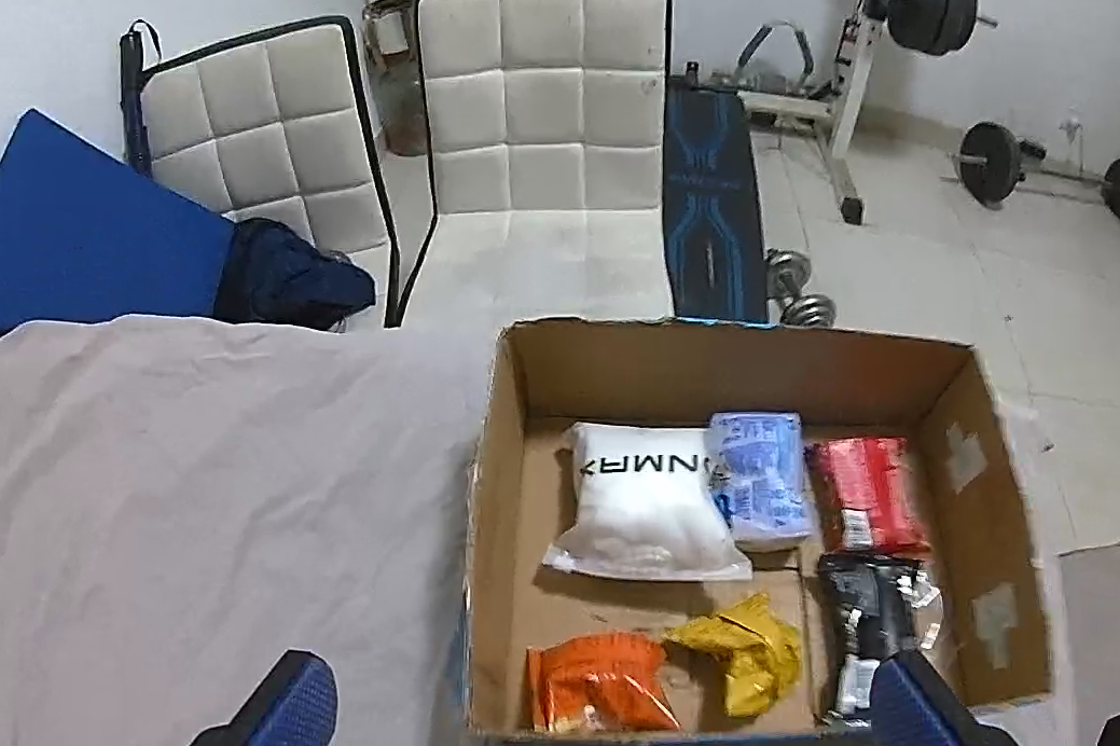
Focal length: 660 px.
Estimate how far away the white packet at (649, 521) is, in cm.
42.4
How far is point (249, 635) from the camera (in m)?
0.417
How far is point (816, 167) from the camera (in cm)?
189.1
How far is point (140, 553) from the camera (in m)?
0.441
